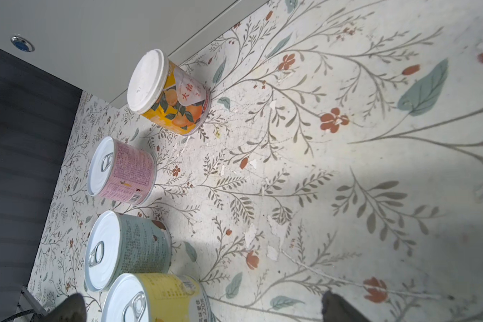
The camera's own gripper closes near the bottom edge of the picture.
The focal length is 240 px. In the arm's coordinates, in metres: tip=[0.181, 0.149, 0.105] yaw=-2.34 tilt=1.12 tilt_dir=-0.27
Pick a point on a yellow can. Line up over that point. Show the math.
Yellow can: pixel (157, 319)
Spot straight below the gripper: (305, 300)
Error right in the picture ≈ -0.085 m
Error up in the picture ≈ -0.011 m
Picture right, in the arm's axes = (cos(yaw), sin(yaw)) = (cos(-2.34), sin(-2.34)) = (-0.696, -0.718)
Picture up, in the arm's axes = (-sin(yaw), cos(yaw)) = (0.718, -0.696)
Move = error right · picture right + error up · picture up = -0.085 · (-0.696, -0.718) + (-0.011) · (0.718, -0.696) = (0.051, 0.069) m
Target = tip + move = (0.181, 0.149) + (0.051, 0.069) = (0.232, 0.218) m
Length of the move = √(0.051² + 0.069²) = 0.086 m
Already lined up (within 0.02 m)? 0.086 ≥ 0.02, so no
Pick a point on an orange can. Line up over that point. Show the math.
Orange can: pixel (171, 99)
Spot straight below the gripper: (305, 300)
Error right in the picture ≈ -0.086 m
Error up in the picture ≈ 0.175 m
Picture right, in the arm's axes = (cos(yaw), sin(yaw)) = (cos(-2.34), sin(-2.34)) = (-0.696, -0.718)
Picture up, in the arm's axes = (-sin(yaw), cos(yaw)) = (0.718, -0.696)
Move = error right · picture right + error up · picture up = -0.086 · (-0.696, -0.718) + 0.175 · (0.718, -0.696) = (0.186, -0.060) m
Target = tip + move = (0.181, 0.149) + (0.186, -0.060) = (0.367, 0.089) m
Length of the move = √(0.186² + (-0.060)²) = 0.195 m
Already lined up (within 0.02 m)? 0.195 ≥ 0.02, so no
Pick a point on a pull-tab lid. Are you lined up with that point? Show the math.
Pull-tab lid: pixel (102, 252)
Spot straight below the gripper: (305, 300)
Error right in the picture ≈ -0.177 m
Error up in the picture ≈ 0.040 m
Picture right, in the arm's axes = (cos(yaw), sin(yaw)) = (cos(-2.34), sin(-2.34)) = (-0.696, -0.718)
Picture up, in the arm's axes = (-sin(yaw), cos(yaw)) = (0.718, -0.696)
Move = error right · picture right + error up · picture up = -0.177 · (-0.696, -0.718) + 0.040 · (0.718, -0.696) = (0.152, 0.099) m
Target = tip + move = (0.181, 0.149) + (0.152, 0.099) = (0.333, 0.248) m
Length of the move = √(0.152² + 0.099²) = 0.181 m
Lined up (within 0.02 m)? 0.181 ≥ 0.02, so no
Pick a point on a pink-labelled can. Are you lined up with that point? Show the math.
Pink-labelled can: pixel (121, 178)
Spot straight below the gripper: (305, 300)
Error right in the picture ≈ -0.185 m
Error up in the picture ≈ 0.123 m
Picture right, in the arm's axes = (cos(yaw), sin(yaw)) = (cos(-2.34), sin(-2.34)) = (-0.696, -0.718)
Picture up, in the arm's axes = (-sin(yaw), cos(yaw)) = (0.718, -0.696)
Move = error right · picture right + error up · picture up = -0.185 · (-0.696, -0.718) + 0.123 · (0.718, -0.696) = (0.217, 0.047) m
Target = tip + move = (0.181, 0.149) + (0.217, 0.047) = (0.398, 0.196) m
Length of the move = √(0.217² + 0.047²) = 0.222 m
Lined up (within 0.02 m)? 0.222 ≥ 0.02, so no
